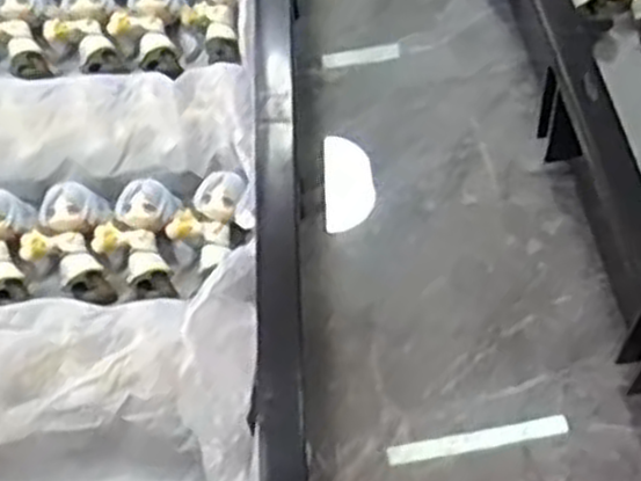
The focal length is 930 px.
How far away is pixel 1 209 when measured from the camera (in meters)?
0.450

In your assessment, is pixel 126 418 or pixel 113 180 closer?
pixel 126 418

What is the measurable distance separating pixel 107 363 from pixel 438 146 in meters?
0.196

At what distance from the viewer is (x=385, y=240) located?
0.462 metres

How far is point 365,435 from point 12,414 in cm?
15.0

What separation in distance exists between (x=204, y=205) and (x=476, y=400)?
156 mm

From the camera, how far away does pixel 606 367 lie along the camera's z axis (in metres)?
0.414

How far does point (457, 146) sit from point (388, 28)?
0.284ft

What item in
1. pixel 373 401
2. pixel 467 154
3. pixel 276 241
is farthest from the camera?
pixel 467 154

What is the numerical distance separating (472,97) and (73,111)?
0.202 metres

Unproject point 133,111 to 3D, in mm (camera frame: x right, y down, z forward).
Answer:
(-90, -63, 470)

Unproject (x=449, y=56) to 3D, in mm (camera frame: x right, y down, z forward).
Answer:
(70, -100, 503)

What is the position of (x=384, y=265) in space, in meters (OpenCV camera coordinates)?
(0.032, 0.013, 0.455)

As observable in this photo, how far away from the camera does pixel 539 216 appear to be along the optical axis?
0.454m

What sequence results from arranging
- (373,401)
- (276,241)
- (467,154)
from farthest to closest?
(467,154), (373,401), (276,241)

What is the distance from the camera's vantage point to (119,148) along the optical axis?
1.519 feet

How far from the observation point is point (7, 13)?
50.8 cm

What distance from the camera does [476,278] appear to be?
44.3 cm

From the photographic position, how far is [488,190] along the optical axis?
0.463 m

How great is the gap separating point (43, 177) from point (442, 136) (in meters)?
0.197

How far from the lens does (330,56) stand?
20.10 inches

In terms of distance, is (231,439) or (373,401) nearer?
(231,439)

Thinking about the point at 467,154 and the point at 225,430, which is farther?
the point at 467,154
